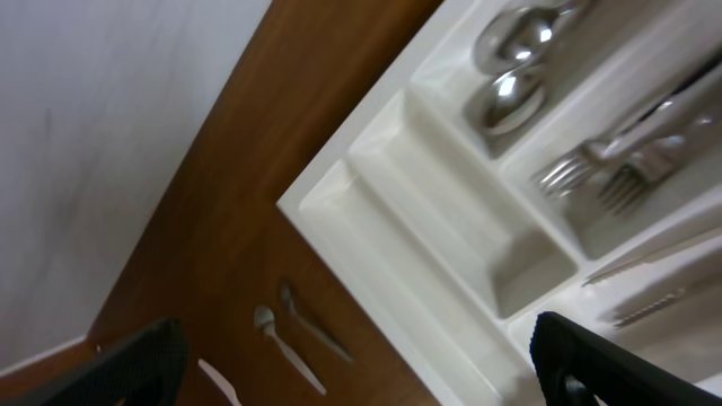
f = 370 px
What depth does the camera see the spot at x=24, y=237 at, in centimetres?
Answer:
About 41.4 centimetres from the camera.
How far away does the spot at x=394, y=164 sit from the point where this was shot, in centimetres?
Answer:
The spot at x=394, y=164 sits about 36.6 centimetres away.
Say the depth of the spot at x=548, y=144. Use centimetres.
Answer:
Approximately 30.5 centimetres.
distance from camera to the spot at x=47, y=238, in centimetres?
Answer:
It's roughly 44.0 centimetres from the lens.
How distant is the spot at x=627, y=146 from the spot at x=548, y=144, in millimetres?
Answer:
Estimated: 55 millimetres.
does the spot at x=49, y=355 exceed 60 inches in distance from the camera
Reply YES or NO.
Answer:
NO
